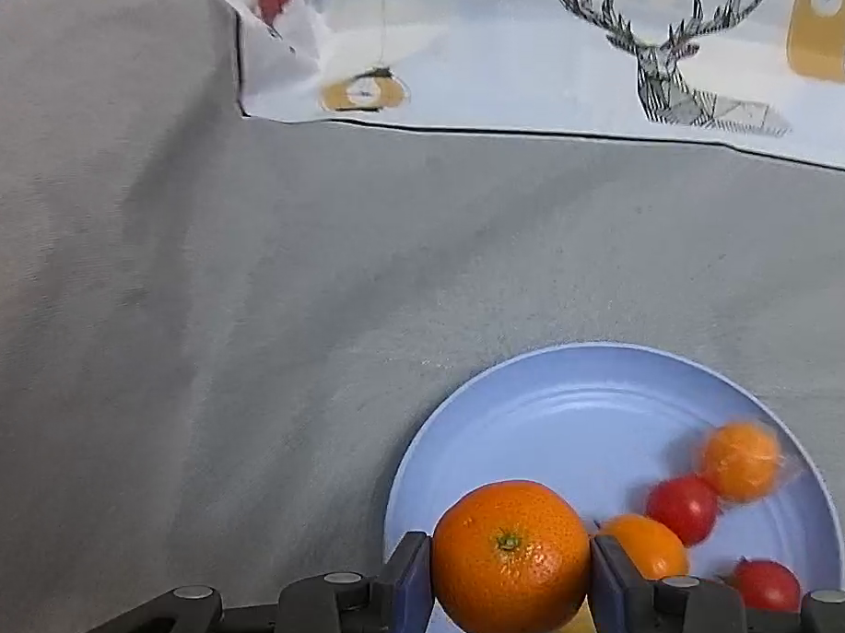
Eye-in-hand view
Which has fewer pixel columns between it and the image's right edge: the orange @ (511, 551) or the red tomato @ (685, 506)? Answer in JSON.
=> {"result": "the red tomato"}
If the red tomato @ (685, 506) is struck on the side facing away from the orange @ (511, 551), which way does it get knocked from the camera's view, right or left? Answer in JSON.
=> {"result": "left"}
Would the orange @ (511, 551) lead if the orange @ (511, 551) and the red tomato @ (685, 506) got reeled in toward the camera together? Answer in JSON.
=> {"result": "yes"}
